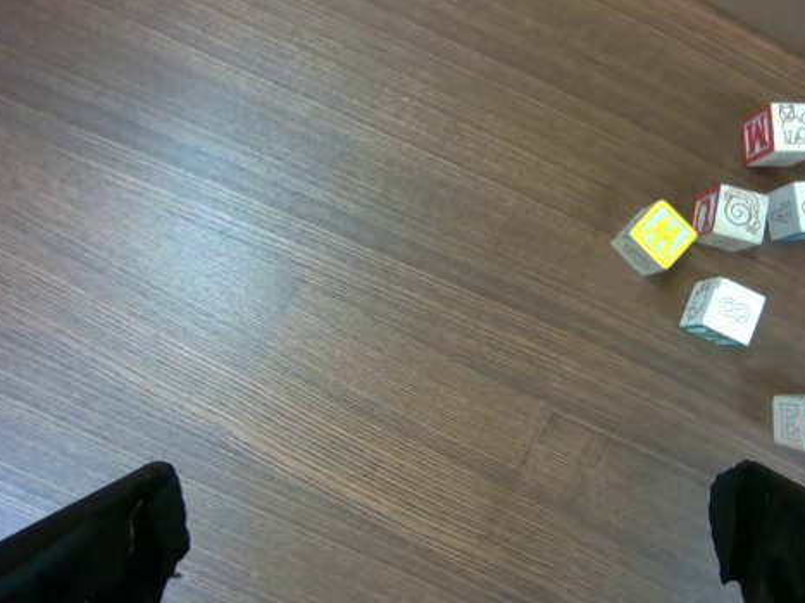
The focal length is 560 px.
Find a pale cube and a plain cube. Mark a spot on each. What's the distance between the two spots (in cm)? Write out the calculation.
Pale cube: pixel (723, 310), depth ≈ 31.2 cm
Plain cube: pixel (730, 207), depth ≈ 31.9 cm
Offset in the image plane ≈ 5.9 cm
Depth offset = 31.9 − 31.2 = 0.7 cm
Distance = √(offset in the image plane² + depth offset²) = √(5.9² + 0.7²) = 5.9 cm
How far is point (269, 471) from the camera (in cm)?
31.2
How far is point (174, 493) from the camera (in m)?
0.095
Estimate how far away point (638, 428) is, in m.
0.332
